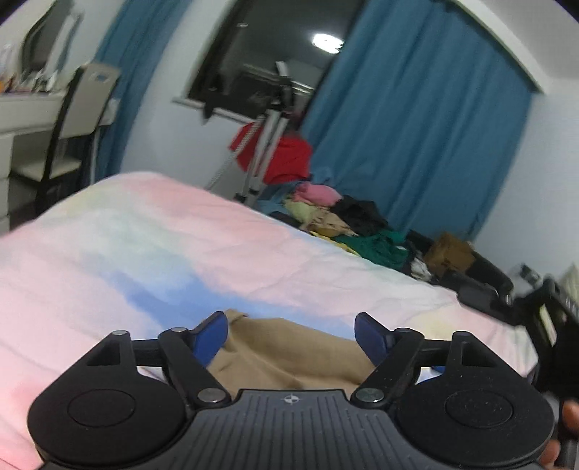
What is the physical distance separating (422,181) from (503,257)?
84.7 cm

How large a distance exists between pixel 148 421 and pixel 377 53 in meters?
1.807

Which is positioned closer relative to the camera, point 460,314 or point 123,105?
point 460,314

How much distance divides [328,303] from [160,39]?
5.921 ft

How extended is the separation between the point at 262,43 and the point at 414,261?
1.663 meters

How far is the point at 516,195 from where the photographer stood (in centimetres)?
148.5

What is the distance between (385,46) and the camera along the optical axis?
1217mm

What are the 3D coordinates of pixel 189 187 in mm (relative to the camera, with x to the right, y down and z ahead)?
(-225, -148, 571)

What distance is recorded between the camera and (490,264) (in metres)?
1.497

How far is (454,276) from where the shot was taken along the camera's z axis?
114.5 centimetres

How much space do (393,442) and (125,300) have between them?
0.284 metres

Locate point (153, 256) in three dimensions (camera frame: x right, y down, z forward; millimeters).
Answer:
(-184, 5, 336)

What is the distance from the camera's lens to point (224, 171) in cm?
157.8

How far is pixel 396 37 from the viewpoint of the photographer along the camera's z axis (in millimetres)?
1181

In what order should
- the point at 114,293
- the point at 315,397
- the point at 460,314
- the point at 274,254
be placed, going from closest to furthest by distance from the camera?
the point at 315,397 → the point at 114,293 → the point at 274,254 → the point at 460,314

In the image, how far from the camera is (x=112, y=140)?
1.363 metres

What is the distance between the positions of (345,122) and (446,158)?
2.478ft

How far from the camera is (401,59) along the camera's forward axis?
1241 millimetres

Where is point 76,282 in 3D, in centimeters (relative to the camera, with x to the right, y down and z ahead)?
(-23.1, 3.3, 22.6)

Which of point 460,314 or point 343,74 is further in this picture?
point 343,74

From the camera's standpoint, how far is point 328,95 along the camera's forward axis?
134.3cm

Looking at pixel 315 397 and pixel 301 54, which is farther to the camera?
pixel 301 54

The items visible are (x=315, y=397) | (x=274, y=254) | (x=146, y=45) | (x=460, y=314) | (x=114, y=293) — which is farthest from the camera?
(x=146, y=45)
